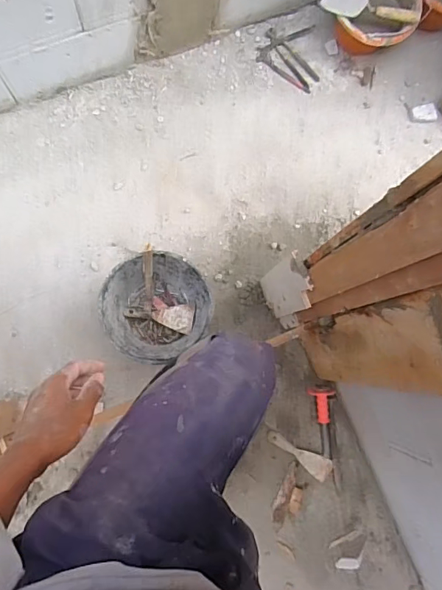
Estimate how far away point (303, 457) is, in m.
1.321
